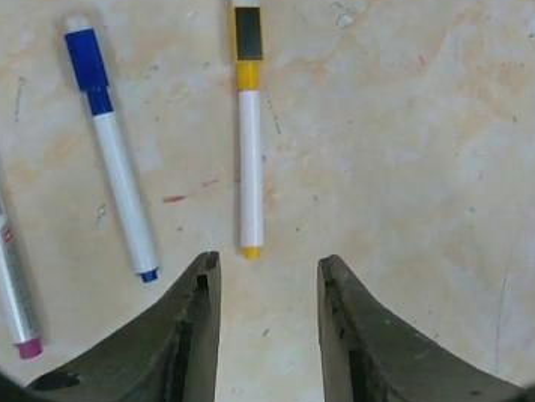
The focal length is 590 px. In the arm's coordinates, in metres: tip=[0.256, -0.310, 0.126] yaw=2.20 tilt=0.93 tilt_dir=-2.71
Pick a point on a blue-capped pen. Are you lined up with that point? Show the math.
Blue-capped pen: pixel (81, 36)
Going straight down, the gripper lands at: (212, 247)
Gap right in the image ≈ -0.054 m
Gap up in the image ≈ 0.082 m
Image right, in the arm's axes = (cos(yaw), sin(yaw)) = (cos(2.20), sin(2.20)) = (-0.589, 0.808)
Image up, in the arm's axes = (-sin(yaw), cos(yaw)) = (-0.808, -0.589)
Move = gap right * image right + gap up * image up = -0.054 * (-0.589, 0.808) + 0.082 * (-0.808, -0.589) = (-0.034, -0.092) m
Target = tip + move = (0.256, -0.310) + (-0.034, -0.092) = (0.222, -0.402) m
Distance to move = sqrt((-0.034)^2 + (-0.092)^2) = 0.098 m
Lined up (within 0.02 m)? 0.098 >= 0.02, so no
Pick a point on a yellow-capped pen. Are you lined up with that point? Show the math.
Yellow-capped pen: pixel (248, 29)
Going straight down, the gripper lands at: (212, 247)
Gap right in the image ≈ 0.013 m
Gap up in the image ≈ 0.091 m
Image right, in the arm's axes = (cos(yaw), sin(yaw)) = (cos(2.20), sin(2.20)) = (-0.589, 0.808)
Image up, in the arm's axes = (-sin(yaw), cos(yaw)) = (-0.808, -0.589)
Move = gap right * image right + gap up * image up = 0.013 * (-0.589, 0.808) + 0.091 * (-0.808, -0.589) = (-0.081, -0.043) m
Target = tip + move = (0.256, -0.310) + (-0.081, -0.043) = (0.175, -0.353) m
Distance to move = sqrt((-0.081)^2 + (-0.043)^2) = 0.092 m
Lined up (within 0.02 m)? 0.092 >= 0.02, so no
